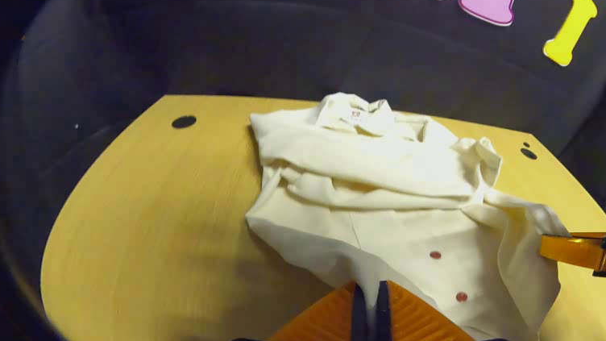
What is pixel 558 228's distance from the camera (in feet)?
0.494

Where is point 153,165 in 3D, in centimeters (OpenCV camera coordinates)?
(-25.5, -0.8, 38.1)

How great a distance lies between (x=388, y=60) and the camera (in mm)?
479

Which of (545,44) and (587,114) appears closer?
(545,44)

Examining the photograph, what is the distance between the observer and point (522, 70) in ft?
1.379

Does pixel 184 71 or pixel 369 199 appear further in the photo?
pixel 184 71

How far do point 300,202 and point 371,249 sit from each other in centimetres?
10.8

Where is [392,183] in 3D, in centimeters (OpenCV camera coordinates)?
(11.1, 1.9, 30.5)

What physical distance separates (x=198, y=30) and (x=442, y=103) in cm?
60.9

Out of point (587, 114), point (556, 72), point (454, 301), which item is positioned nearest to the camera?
point (454, 301)

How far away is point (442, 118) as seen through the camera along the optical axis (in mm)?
577

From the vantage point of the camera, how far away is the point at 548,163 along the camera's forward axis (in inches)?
18.07

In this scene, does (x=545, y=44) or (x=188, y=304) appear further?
(x=545, y=44)

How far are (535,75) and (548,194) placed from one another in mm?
370

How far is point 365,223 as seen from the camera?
29.5cm

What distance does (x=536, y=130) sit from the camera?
0.562 metres

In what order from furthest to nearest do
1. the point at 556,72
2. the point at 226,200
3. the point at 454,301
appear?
1. the point at 556,72
2. the point at 226,200
3. the point at 454,301

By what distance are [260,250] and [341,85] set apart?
0.436 m

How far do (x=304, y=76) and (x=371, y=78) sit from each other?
0.150 meters

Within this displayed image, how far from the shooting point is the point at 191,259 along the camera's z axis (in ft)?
0.850

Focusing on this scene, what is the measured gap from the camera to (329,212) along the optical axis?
1.001 feet

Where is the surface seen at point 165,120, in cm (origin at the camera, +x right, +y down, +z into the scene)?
(-30.6, -11.6, 49.4)

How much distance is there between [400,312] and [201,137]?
0.443 m
